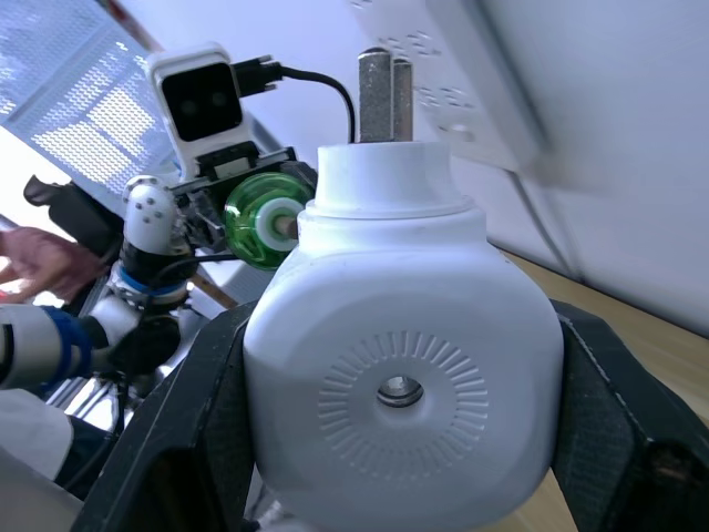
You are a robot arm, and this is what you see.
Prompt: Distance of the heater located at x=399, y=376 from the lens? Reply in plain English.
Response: In this image, the depth of the heater located at x=399, y=376 is roughly 7.6 cm.

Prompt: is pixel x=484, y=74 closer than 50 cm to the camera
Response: yes

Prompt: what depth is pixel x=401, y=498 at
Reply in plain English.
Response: The estimated depth of pixel x=401, y=498 from the camera is 8.0 cm.

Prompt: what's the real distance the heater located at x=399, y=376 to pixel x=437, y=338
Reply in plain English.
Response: The vector from the heater located at x=399, y=376 to pixel x=437, y=338 has a length of 1.0 cm.

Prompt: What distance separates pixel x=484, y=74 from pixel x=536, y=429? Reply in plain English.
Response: Measured in 3D, the distance from pixel x=484, y=74 to pixel x=536, y=429 is 23.5 cm.

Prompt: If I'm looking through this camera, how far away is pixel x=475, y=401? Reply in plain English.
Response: Pixel x=475, y=401 has a depth from the camera of 7.6 cm.

